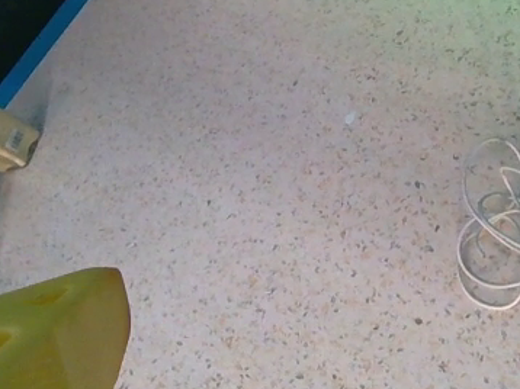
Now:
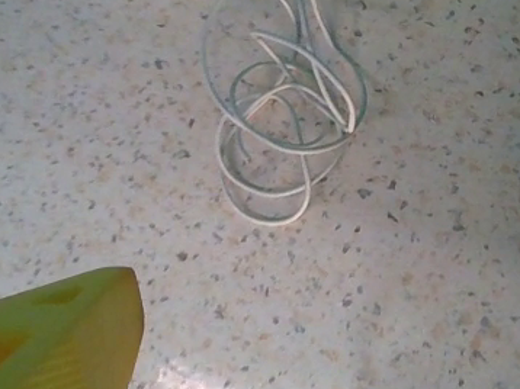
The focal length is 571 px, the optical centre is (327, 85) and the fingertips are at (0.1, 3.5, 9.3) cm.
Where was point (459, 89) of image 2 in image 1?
out of view
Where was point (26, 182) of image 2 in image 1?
[307, 250]
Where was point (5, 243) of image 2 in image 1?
[284, 290]
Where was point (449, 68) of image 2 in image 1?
out of view
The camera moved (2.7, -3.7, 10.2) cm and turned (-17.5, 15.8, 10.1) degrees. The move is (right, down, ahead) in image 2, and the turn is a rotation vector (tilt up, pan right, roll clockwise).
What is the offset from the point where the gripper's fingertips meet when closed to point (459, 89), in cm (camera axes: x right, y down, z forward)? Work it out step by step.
Match in image 1: out of view, so can't triangulate
Estimated depth ≈ 18.2 cm
Right of the camera = (x − centre x) × depth ÷ focal length = (459 − 327) × 18.2 ÷ 571 = 4.2 cm
Down from the camera = (y − centre y) × depth ÷ focal length = (89 − 85) × 18.2 ÷ 571 = 0.1 cm
From the fingertips = (right, down, depth) − fingertips = (4.2, 0.1, 18.2) − (0.1, 3.5, 9.3) = (4.1, -3.4, 8.9) cm
Between the fingers? no
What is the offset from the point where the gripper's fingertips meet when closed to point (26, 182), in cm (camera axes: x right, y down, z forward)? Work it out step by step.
Match in image 1: (307, 250)
Lens distortion: small
With the camera's turn undone = (307, 250) rotated by (17.5, -15.8, -10.1) degrees = (162, 89)
Parallax in x = 162 − 26 = 136 px
Pixels from centre = 162 − 327 = -165 px
Depth = (focal length × move right − pixels from centre × move ahead) ÷ parallax = (571 × 2.7 − (-165) × 10.2) ÷ 136 = (1541.7 − (-1683)) ÷ 136 = 3224.7 ÷ 136 = 23.7 cm
Right of the camera = (x − centre x) × depth ÷ focal length = (26 − 327) × 23.7 ÷ 571 = -12.5 cm
Down from the camera = (y − centre y) × depth ÷ focal length = (182 − 85) × 23.7 ÷ 571 = 4.0 cm
From the fingertips = (right, down, depth) − fingertips = (-12.5, 4.0, 23.7) − (0.1, 3.5, 9.3) = (-12.6, 0.5, 14.4) cm
Between the fingers? no
